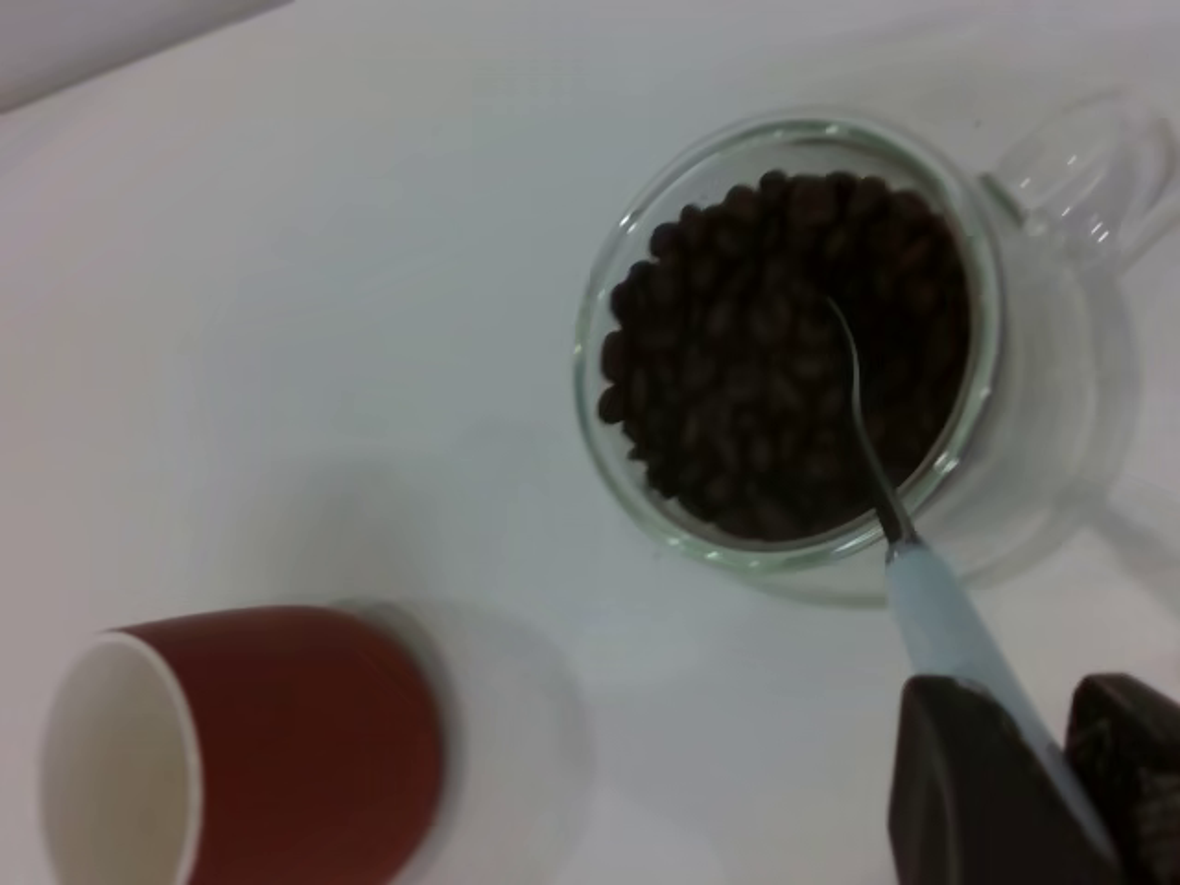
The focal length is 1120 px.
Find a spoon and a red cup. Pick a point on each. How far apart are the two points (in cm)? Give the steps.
Spoon: pixel (948, 640), depth: about 20.5 cm
Red cup: pixel (251, 745), depth: about 28.6 cm
Difference across the image: about 15.5 cm
Depth difference = 28.6 - 20.5 = 8.1 cm
Distance = sqrt(difference across the image^2 + depth difference^2) = sqrt(15.5^2 + 8.1^2) = 17.5 cm
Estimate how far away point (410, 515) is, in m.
0.37
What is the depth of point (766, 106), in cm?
30.7
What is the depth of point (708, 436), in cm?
22.2
